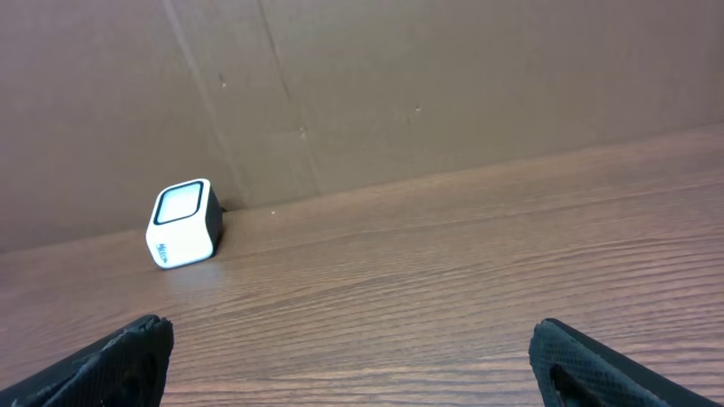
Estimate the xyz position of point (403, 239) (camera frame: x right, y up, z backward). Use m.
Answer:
(0.057, -0.047, -0.470)

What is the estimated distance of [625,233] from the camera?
1.243 ft

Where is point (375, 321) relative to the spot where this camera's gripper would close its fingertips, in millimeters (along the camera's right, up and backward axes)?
(16, -80, -258)

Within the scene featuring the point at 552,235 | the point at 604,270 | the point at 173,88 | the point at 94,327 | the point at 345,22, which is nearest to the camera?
the point at 604,270

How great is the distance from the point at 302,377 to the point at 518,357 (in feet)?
0.584

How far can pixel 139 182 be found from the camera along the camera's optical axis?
2.268ft

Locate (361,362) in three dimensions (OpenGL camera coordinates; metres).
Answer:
(0.002, -0.138, -0.314)

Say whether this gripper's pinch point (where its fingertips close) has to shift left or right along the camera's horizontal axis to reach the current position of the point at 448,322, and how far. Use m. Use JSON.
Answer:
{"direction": "right", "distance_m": 0.081}

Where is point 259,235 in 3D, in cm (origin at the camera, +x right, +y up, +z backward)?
(-15.5, -5.3, -57.6)

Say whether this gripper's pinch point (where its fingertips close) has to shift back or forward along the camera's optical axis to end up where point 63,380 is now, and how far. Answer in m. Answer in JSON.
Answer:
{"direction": "back", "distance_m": 0.033}

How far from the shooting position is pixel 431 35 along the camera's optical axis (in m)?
0.531

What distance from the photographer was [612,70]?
1.735 feet

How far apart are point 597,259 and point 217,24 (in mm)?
585

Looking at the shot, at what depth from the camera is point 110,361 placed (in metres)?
0.072

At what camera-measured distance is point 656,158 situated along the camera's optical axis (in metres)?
0.499

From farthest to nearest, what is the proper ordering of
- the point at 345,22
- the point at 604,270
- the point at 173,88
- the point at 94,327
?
the point at 173,88 → the point at 345,22 → the point at 94,327 → the point at 604,270

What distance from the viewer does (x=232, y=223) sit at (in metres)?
0.642

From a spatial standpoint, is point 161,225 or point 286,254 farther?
point 161,225

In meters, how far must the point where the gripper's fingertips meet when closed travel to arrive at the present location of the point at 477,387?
0.220

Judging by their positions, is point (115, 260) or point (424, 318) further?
point (115, 260)

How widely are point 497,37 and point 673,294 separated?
1.280 feet

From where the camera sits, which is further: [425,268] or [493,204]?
[493,204]

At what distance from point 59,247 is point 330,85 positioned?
65.7 cm

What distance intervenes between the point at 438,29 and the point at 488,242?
0.315 metres

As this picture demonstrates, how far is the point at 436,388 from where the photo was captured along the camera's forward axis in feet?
0.908

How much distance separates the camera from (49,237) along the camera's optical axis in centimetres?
77.4

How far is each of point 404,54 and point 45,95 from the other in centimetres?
61.8
